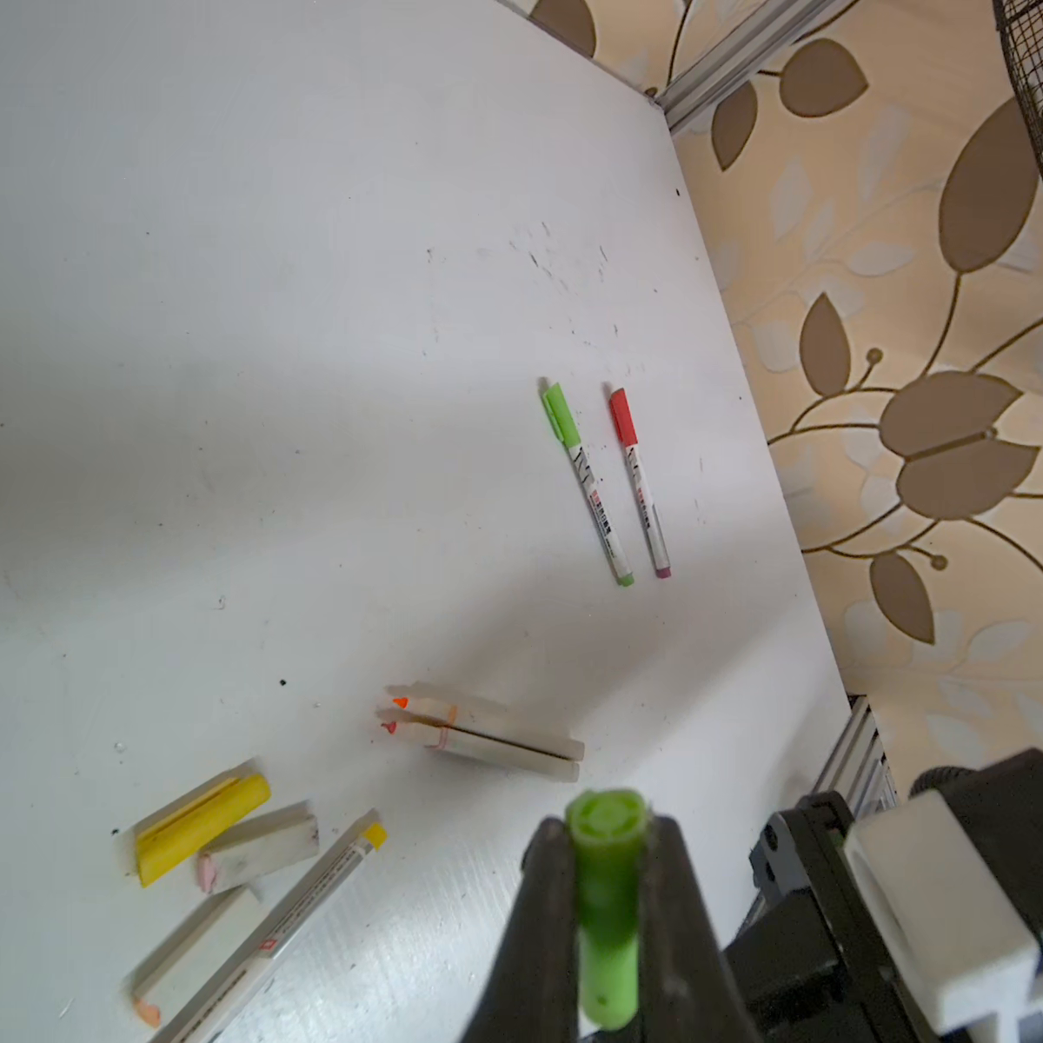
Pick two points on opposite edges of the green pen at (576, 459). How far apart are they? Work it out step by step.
Real size ≈ 14.0 cm
Edges: (548, 387), (627, 585)
Size in the image = √((627 − 548)² + (585 − 387)²) = 213 px
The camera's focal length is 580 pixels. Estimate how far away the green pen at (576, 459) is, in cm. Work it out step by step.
Depth = focal length × real size / size in the image = 580 × 14.0 / 213 = 38.1 cm
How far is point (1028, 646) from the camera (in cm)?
62.7
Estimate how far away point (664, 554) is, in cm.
45.2
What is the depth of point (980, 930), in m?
0.11
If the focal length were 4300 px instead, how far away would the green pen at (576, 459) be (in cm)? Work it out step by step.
Depth = focal length × real size / size in the image = 4300 × 14.0 / 213 = 282.6 cm
